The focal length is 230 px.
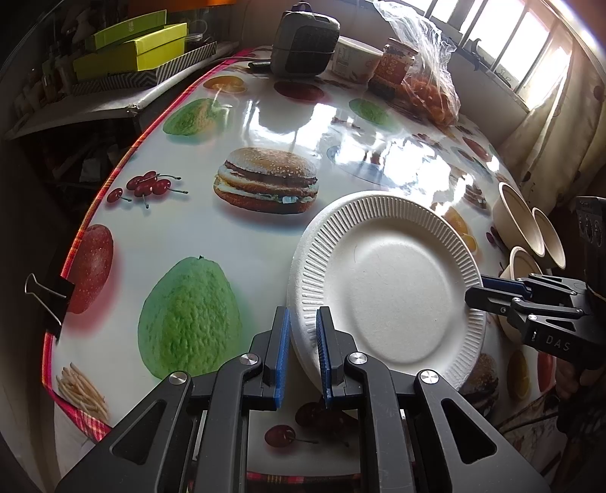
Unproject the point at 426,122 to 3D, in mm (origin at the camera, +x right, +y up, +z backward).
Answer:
(260, 273, -375)

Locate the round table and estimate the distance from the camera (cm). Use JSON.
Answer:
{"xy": [212, 246], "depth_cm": 16.3}

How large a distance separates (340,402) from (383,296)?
3.97 inches

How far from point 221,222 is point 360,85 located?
433 millimetres

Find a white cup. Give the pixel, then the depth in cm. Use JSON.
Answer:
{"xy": [352, 57], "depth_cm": 33.4}

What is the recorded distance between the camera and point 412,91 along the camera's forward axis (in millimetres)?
370

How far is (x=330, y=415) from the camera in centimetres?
12.5

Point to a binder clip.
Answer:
(49, 292)

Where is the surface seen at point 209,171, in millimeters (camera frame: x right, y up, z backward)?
(-85, 76, -194)

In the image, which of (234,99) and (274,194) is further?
(234,99)

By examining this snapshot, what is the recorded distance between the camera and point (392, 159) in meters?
0.263

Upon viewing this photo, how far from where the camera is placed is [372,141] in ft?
0.892

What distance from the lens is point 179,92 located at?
1.134ft

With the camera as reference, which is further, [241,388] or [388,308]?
[388,308]

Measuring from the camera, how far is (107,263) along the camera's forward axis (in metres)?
0.137

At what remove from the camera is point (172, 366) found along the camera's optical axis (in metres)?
0.121

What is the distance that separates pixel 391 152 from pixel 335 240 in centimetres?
19.5

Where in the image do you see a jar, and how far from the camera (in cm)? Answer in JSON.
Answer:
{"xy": [395, 66], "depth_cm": 30.9}

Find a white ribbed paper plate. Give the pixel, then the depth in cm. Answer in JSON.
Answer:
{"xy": [390, 280], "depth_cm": 16.0}

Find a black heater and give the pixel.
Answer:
(306, 45)

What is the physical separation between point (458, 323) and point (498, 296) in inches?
1.60

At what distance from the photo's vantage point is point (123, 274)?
0.137 meters
